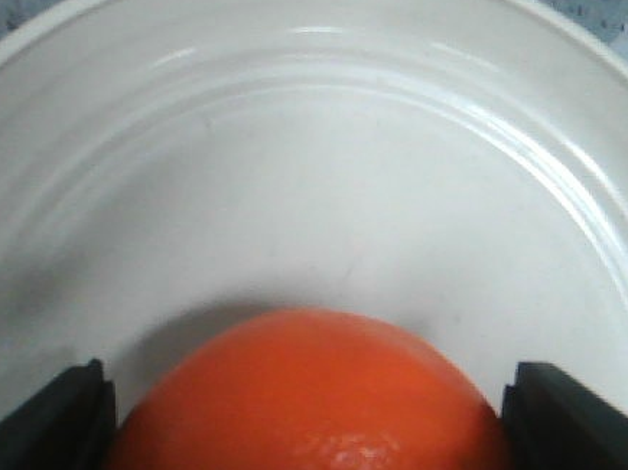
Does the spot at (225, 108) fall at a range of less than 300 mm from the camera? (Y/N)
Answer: Y
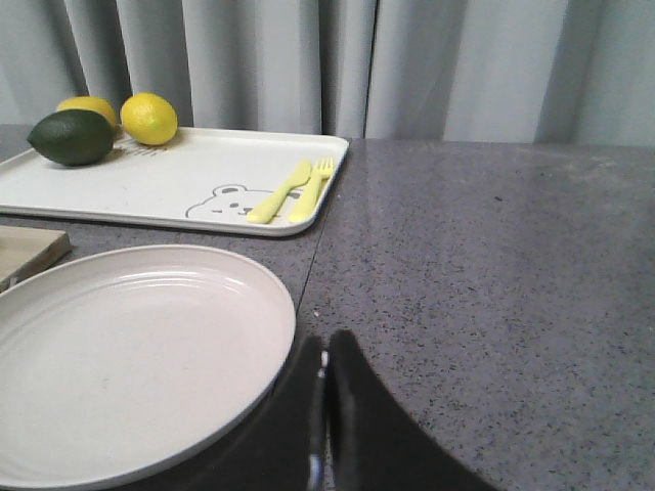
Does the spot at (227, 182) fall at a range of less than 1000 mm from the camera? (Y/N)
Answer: Y
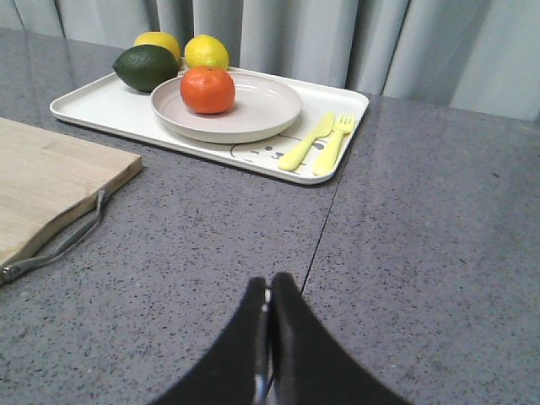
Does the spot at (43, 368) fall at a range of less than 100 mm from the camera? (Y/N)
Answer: N
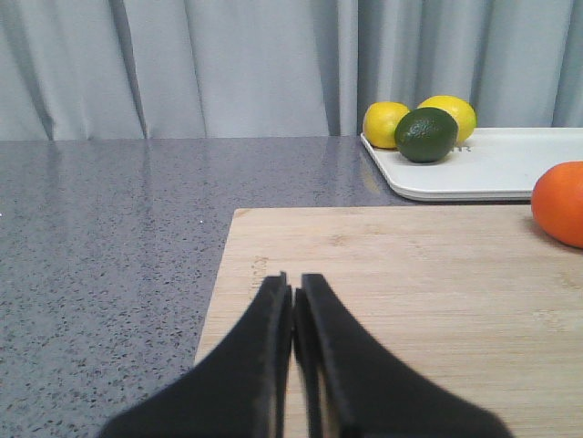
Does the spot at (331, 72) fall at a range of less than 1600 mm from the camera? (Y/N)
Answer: Y
